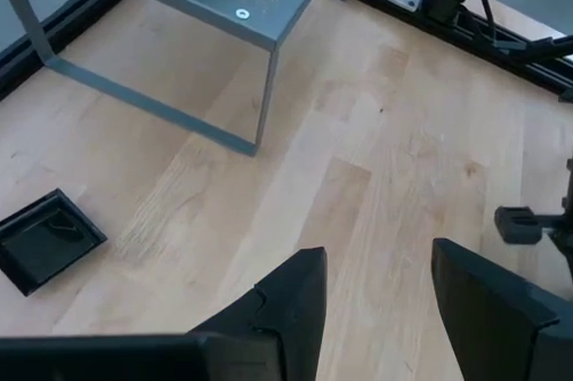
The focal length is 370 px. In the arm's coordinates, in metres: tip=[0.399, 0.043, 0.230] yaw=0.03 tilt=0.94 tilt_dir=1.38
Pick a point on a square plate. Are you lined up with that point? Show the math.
Square plate: at (40, 238)
Where the gripper would land, going straight down: (272, 356)
Offset right in the image ~ -0.190 m
Offset up in the image ~ 0.075 m
Image right, in the arm's axes = (cos(yaw), sin(yaw)) = (cos(0.03), sin(0.03)) = (1.000, 0.030)
Image up, in the arm's axes = (-sin(yaw), cos(yaw)) = (-0.030, 1.000)
Move = offset right * image right + offset up * image up = -0.190 * (1.000, 0.030) + 0.075 * (-0.030, 1.000) = (-0.192, 0.069) m
Target = tip + move = (0.399, 0.043) + (-0.192, 0.069) = (0.207, 0.112) m
Length of the move = sqrt((-0.192)**2 + 0.069**2) = 0.204 m
Lined up (within 0.02 m)? 0.204 >= 0.02, so no
